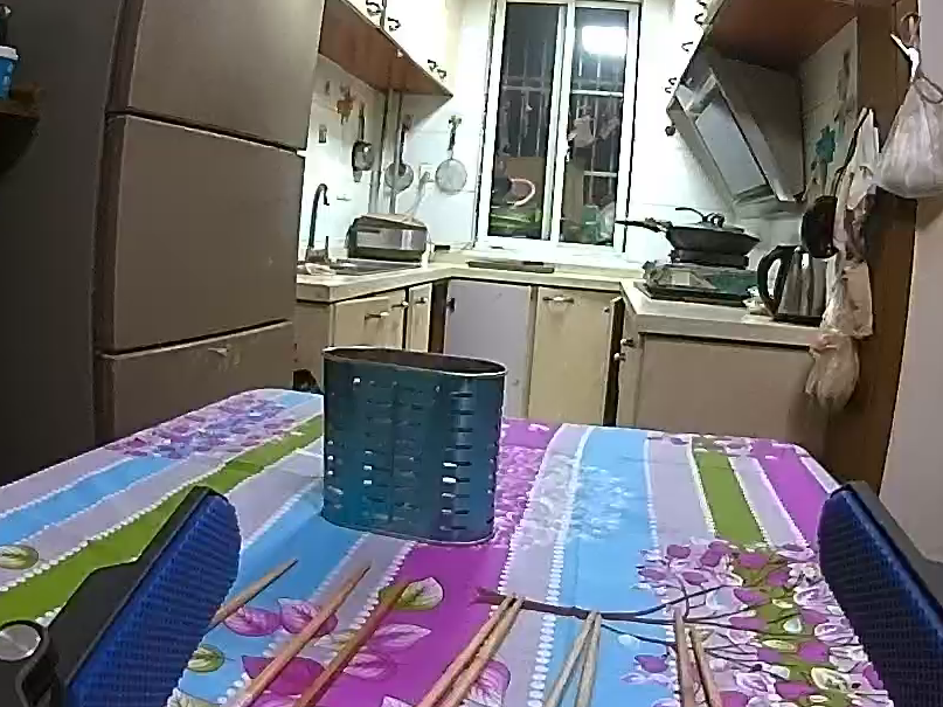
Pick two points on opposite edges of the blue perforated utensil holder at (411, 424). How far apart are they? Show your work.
Real size: about 14.0 cm
Edges: (324, 439), (497, 452)
Apparent size = sqrt((497 - 324)^2 + (452 - 439)^2) = 173 px
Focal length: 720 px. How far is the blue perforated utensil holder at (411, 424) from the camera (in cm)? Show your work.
Distance = focal length * real size / apparent size = 720 * 14.0 / 173 = 58.3 cm
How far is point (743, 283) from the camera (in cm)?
226.7
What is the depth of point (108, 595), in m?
0.081
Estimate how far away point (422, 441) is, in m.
0.542
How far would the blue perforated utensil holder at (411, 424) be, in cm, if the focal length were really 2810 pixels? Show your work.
Distance = focal length * real size / apparent size = 2810 * 14.0 / 173 = 227.4 cm
